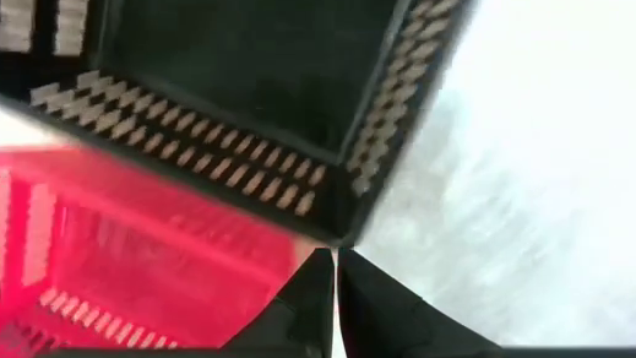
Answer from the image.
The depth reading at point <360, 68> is 8.2 inches.
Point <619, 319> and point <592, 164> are 3.9 inches apart.
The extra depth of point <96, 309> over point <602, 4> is 2.7 inches.
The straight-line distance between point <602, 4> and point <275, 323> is 8.6 inches.
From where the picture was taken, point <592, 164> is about 8.5 inches away.
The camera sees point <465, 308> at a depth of 9.8 inches.
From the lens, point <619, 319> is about 9.4 inches away.
